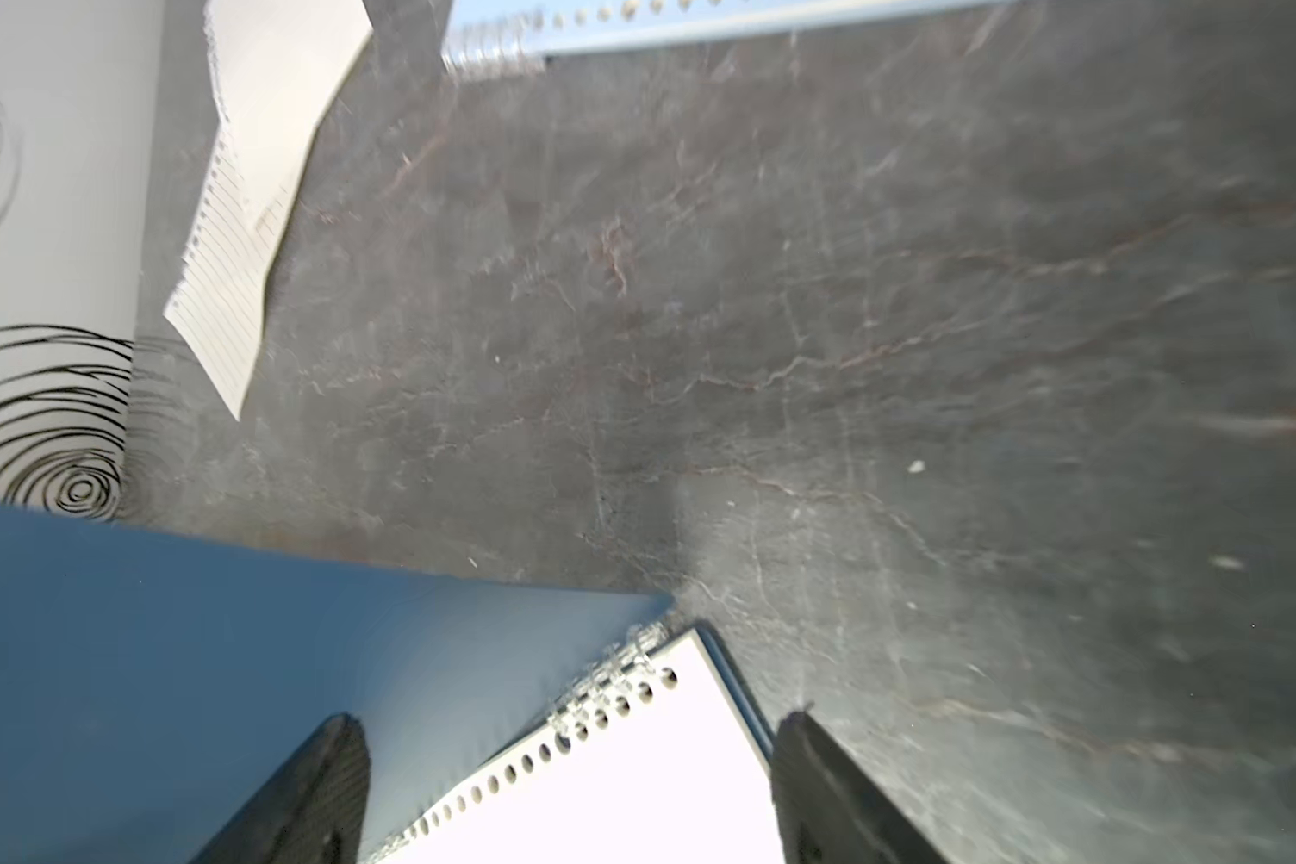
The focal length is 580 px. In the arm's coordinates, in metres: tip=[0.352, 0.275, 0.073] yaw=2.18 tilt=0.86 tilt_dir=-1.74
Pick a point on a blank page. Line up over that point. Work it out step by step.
Blank page: pixel (595, 836)
Spot straight below the gripper: (744, 647)
Offset right in the picture: about -0.049 m
Offset up in the picture: about -0.060 m
Picture right, in the arm's axes = (cos(yaw), sin(yaw)) = (cos(2.18), sin(2.18)) = (-0.572, 0.820)
Picture up, in the arm's axes = (-sin(yaw), cos(yaw)) = (-0.820, -0.572)
Move = offset right * picture right + offset up * picture up = -0.049 * (-0.572, 0.820) + (-0.060) * (-0.820, -0.572) = (0.077, -0.006) m
Target = tip + move = (0.352, 0.275) + (0.077, -0.006) = (0.429, 0.269) m
Length of the move = sqrt(0.077^2 + (-0.006)^2) = 0.077 m
Lined up already (within 0.02 m)? 0.077 >= 0.02, so no
